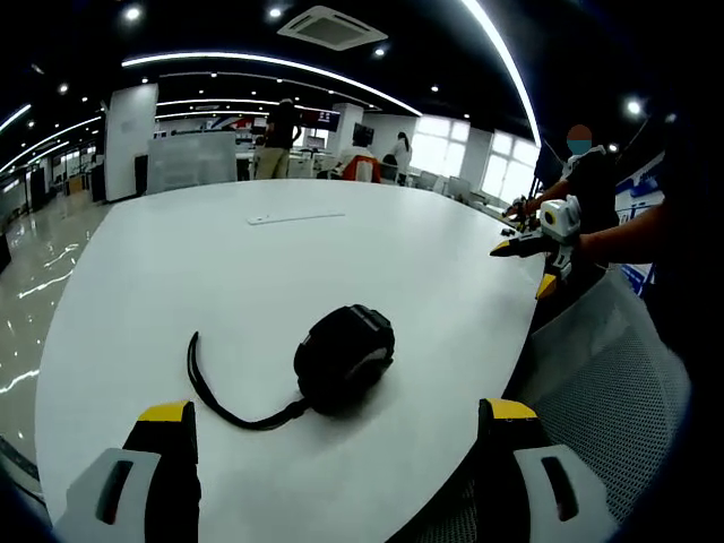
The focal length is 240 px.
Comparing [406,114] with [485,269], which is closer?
[485,269]

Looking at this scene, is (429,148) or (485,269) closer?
(485,269)

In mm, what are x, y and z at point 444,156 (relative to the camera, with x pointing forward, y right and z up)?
(5381, 2529, 3520)

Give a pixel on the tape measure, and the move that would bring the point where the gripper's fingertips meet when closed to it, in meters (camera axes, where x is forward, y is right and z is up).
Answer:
[345, 354], offset (0.053, -0.007, 0.010)

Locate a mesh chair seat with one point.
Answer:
(611, 396)

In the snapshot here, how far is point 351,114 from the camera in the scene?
5.747 metres

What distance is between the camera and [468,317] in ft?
1.120

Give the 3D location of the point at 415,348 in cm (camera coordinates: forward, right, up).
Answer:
(27.3, 7.9, -7.3)

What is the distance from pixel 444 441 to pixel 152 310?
376 millimetres

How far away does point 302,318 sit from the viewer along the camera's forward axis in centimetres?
28.8

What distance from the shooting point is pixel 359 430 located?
0.181 m

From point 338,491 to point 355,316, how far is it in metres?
0.141

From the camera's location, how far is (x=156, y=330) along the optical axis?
0.717 ft

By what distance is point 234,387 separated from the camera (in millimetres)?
193

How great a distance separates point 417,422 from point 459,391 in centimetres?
6.7

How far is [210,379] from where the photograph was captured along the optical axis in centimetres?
19.3

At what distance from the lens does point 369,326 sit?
6.85 inches

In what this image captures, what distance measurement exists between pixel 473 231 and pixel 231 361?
0.877 meters

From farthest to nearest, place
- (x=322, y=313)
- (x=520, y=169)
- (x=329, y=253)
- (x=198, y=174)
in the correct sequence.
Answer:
(x=520, y=169) → (x=198, y=174) → (x=329, y=253) → (x=322, y=313)

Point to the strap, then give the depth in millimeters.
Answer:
[209, 399], 173 millimeters
